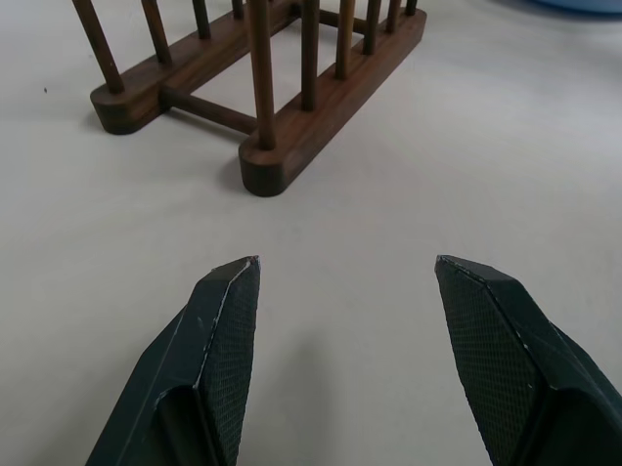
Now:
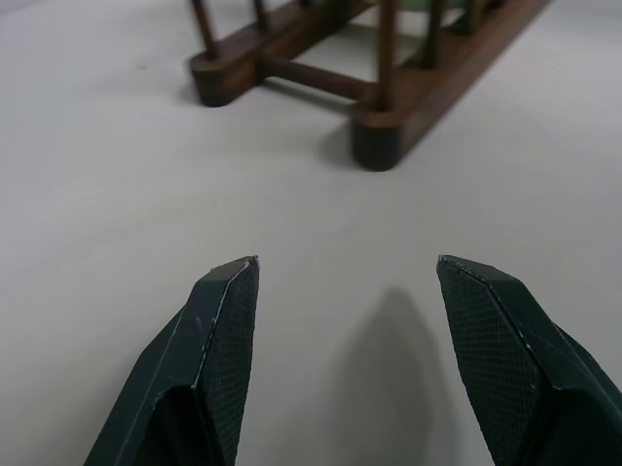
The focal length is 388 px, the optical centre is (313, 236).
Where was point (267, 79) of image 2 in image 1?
[171, 109]
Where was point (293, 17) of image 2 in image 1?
[192, 51]
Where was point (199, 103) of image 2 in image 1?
[105, 130]
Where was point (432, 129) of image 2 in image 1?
[311, 161]
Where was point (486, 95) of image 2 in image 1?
[357, 130]
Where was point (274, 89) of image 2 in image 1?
[177, 118]
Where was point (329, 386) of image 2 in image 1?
hidden
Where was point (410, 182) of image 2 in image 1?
[290, 207]
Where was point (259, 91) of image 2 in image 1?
[164, 119]
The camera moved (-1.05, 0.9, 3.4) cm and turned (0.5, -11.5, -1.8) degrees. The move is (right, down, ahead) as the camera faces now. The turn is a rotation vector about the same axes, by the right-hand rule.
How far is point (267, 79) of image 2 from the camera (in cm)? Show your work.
Match in image 1: (171, 109)
Lens distortion: small
With the camera's turn undone = (171, 109) rotated by (-0.5, 11.5, 1.8) degrees = (258, 116)
Shift in y = 116 - 79 = 37 px
Pixels from centre = 116 - 236 = -120 px
Depth = (focal length * move down - pixels from centre * move ahead) / shift = (388 * 0.9 - (-120) * 3.4) / 37 = (349.2 - (-408)) / 37 = 757.2 / 37 = 20.5 cm
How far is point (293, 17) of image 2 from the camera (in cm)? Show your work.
Match in image 1: (192, 51)
Lens distortion: small
With the camera's turn undone = (192, 51) rotated by (-0.5, 11.5, 1.8) degrees = (279, 60)
Shift in y = 60 - 17 = 43 px
Pixels from centre = 60 - 236 = -176 px
Depth = (focal length * move down - pixels from centre * move ahead) / shift = (388 * 0.9 - (-176) * 3.4) / 43 = (349.2 - (-598.4)) / 43 = 947.6 / 43 = 22.0 cm
